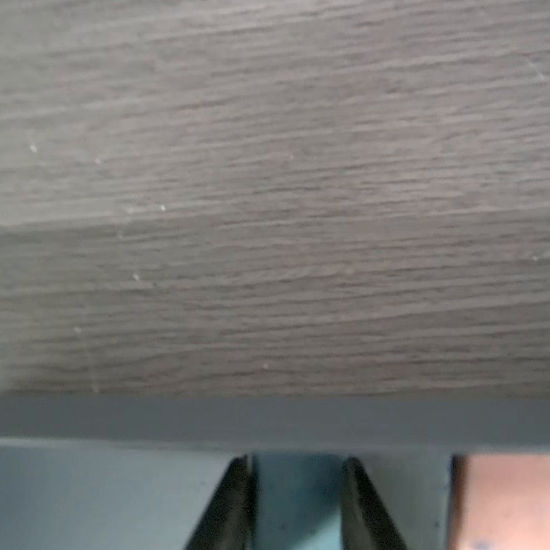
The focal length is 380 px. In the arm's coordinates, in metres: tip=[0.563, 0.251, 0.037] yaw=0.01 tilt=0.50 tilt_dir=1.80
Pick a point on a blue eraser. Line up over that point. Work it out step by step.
Blue eraser: pixel (295, 521)
Spot straight below the gripper: (308, 474)
Gap right in the picture ≈ -0.002 m
Gap up in the picture ≈ -0.003 m
Picture right, in the arm's axes = (cos(yaw), sin(yaw)) = (cos(0.01), sin(0.01)) = (1.000, 0.010)
Picture up, in the arm's axes = (-sin(yaw), cos(yaw)) = (-0.010, 1.000)
Move = gap right × picture right + gap up × picture up = -0.002 × (1.000, 0.010) + (-0.003) × (-0.010, 1.000) = (-0.002, -0.003) m
Target = tip + move = (0.563, 0.251) + (-0.002, -0.003) = (0.561, 0.248) m
Length of the move = √((-0.002)² + (-0.003)²) = 0.004 m
Lined up to begin with (within 0.02 m)? 0.004 < 0.02, so yes
